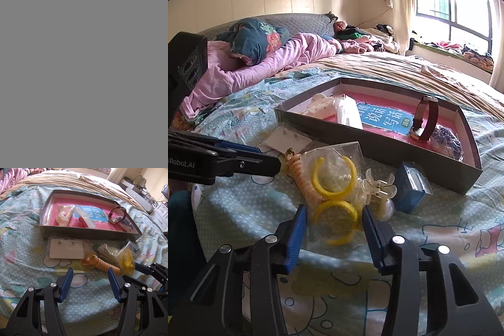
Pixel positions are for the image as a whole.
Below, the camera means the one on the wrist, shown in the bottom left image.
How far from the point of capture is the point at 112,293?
0.130 m

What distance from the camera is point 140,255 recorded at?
20.4cm

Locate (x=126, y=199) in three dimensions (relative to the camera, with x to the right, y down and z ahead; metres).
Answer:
(0.391, -0.491, 0.549)

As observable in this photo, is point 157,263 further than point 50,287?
Yes

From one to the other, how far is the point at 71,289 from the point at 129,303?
9.5 centimetres

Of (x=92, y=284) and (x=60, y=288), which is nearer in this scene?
(x=60, y=288)

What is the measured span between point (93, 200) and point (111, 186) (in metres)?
0.824

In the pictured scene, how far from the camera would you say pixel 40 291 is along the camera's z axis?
0.073 m

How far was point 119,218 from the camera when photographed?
24.0 cm

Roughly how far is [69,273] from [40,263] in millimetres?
62

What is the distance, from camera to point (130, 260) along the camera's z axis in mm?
135

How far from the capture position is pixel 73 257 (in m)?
0.145

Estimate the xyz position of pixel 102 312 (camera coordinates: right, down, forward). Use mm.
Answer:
(28, 99, 99)

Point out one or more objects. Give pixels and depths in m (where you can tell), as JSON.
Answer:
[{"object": "coiled orange hair tie", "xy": [100, 263]}, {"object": "white earring card", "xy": [66, 250], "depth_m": 0.145}]

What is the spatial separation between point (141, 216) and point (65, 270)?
610 mm

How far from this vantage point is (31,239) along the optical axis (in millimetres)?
143

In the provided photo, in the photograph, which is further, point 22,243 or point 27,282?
point 22,243

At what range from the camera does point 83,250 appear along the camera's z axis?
0.514ft
